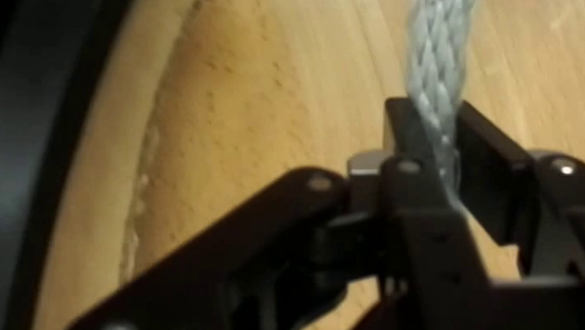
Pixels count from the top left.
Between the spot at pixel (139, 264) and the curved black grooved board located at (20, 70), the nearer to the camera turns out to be the curved black grooved board located at (20, 70).
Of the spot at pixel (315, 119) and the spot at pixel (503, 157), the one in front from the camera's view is the spot at pixel (503, 157).
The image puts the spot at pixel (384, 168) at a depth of 12.7 cm.
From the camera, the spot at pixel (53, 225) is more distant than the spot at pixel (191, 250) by 10.8 cm.
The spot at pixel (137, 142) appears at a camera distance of 21.7 cm.
